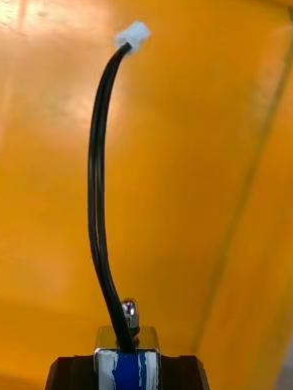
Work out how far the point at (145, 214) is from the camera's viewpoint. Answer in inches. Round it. Somewhere near 10 inches.
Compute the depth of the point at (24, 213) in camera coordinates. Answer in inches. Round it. Looks like 9 inches.
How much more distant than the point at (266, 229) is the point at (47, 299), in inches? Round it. My estimate is 2 inches.
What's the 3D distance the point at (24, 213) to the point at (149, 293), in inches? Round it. My estimate is 4 inches.
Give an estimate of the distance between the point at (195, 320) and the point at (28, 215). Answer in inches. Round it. Straight line: 5 inches.
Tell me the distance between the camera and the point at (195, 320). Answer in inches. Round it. Close to 10 inches.
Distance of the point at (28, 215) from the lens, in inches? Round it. Estimated at 10 inches.
